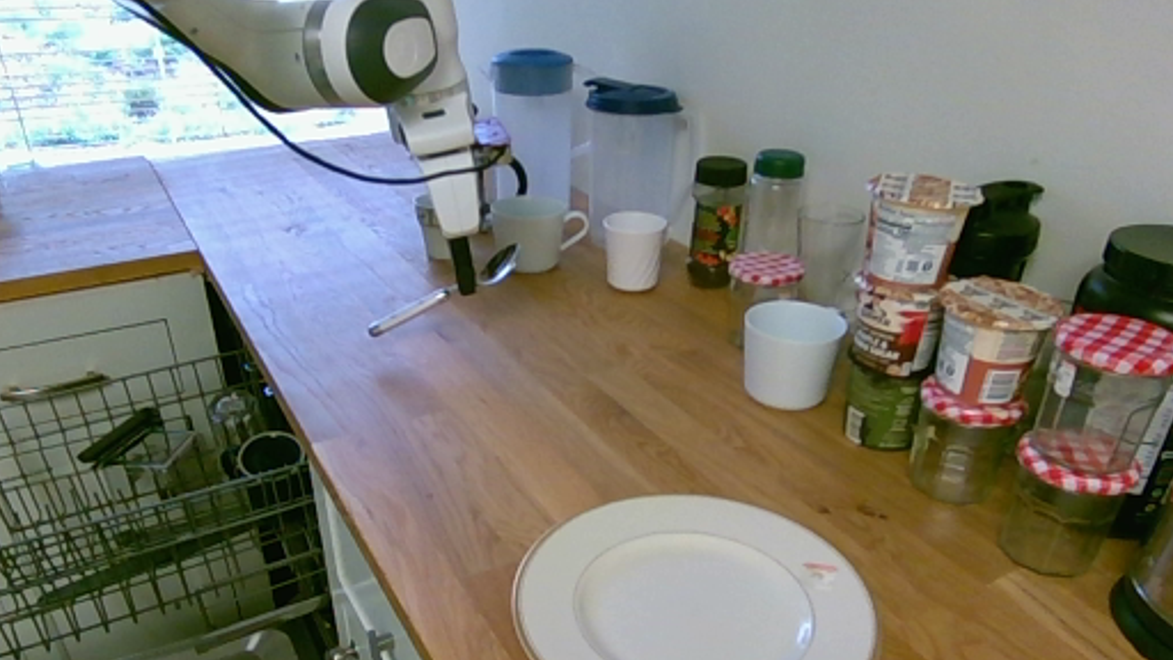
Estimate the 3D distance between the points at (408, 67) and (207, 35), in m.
0.164
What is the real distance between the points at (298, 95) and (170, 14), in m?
0.124
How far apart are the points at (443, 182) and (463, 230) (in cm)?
4.9
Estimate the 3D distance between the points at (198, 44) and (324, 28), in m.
0.104
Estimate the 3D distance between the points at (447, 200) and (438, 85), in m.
0.107
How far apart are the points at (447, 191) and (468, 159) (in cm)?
3.5
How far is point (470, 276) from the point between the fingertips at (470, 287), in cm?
2.0
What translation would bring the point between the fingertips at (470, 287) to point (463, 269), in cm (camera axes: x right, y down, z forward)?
-0.5, -1.5, -2.6
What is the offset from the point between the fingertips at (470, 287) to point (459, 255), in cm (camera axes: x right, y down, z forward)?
-0.9, -2.7, -3.9
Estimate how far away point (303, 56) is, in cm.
74.5
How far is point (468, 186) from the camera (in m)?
0.829
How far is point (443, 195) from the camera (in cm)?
82.8
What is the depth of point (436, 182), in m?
0.822
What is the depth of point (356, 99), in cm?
75.8
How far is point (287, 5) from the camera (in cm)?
75.8
